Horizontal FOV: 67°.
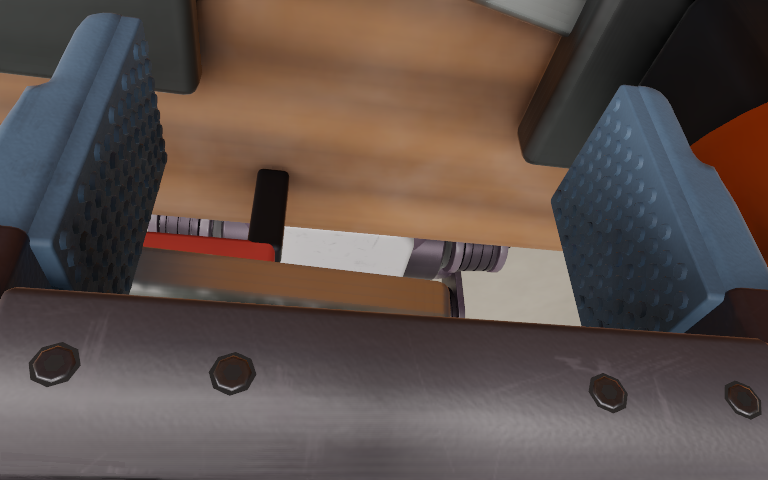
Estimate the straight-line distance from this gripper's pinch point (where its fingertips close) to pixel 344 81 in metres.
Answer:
0.13

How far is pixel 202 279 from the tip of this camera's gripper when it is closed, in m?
0.05

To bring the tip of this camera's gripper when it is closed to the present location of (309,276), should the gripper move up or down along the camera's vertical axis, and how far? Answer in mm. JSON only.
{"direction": "down", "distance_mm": 34}

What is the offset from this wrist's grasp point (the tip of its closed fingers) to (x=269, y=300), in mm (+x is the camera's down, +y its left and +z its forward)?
(39, 24, -5)

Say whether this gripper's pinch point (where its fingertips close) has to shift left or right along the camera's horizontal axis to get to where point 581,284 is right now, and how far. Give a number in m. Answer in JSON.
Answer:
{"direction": "right", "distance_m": 0.044}

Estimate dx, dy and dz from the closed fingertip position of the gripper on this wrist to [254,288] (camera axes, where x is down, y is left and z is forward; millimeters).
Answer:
(36, 27, -5)

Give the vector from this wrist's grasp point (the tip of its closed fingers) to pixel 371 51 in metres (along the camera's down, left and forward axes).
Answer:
(-0.052, 0.004, 0.111)

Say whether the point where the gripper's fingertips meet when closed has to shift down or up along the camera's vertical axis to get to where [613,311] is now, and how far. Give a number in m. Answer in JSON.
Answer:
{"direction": "down", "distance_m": 0.040}

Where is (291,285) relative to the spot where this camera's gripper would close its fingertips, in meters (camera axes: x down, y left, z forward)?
(0.036, 0.019, -0.003)

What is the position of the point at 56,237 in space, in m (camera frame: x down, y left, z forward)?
(0.000, 0.043, 0.077)

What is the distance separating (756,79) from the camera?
164 mm

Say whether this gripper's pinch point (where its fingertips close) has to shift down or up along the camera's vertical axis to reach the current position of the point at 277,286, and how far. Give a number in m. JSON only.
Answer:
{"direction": "down", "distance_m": 0.036}

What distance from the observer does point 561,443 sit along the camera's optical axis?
0.06 m

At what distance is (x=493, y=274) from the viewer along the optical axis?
1.88 metres

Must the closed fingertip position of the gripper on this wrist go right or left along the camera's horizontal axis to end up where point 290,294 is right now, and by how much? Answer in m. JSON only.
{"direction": "left", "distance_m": 0.019}

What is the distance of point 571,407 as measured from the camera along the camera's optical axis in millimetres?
67

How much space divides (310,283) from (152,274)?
0.108ft

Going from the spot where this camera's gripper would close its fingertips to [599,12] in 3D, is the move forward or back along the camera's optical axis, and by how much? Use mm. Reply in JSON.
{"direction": "forward", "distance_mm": 74}
